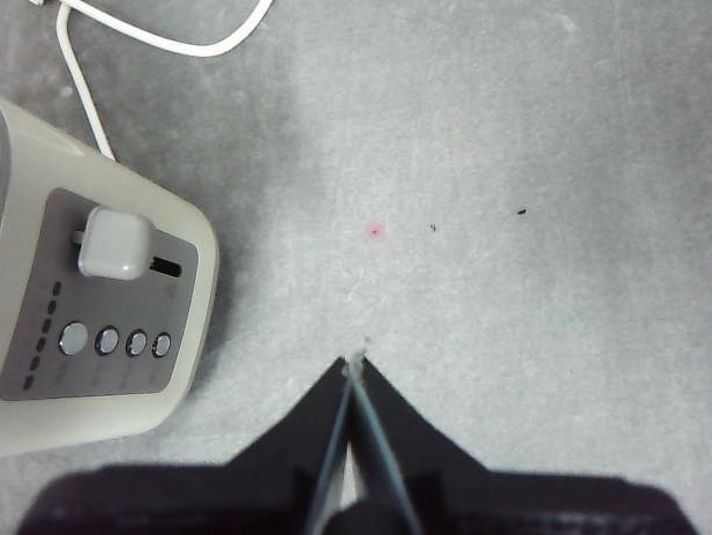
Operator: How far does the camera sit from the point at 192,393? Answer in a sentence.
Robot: The camera is 34.1 cm from the point at 192,393.
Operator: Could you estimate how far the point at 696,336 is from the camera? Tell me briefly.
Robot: Roughly 28.0 cm from the viewpoint.
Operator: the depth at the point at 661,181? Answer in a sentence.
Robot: That's 29.7 cm.
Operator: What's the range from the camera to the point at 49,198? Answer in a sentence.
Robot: It's about 20.4 cm away.
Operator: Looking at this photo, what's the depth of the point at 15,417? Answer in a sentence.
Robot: I'd estimate 20.1 cm.
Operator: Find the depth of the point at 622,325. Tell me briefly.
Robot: About 28.9 cm from the camera.
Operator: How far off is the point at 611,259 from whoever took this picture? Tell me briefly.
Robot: Estimated at 29.6 cm.
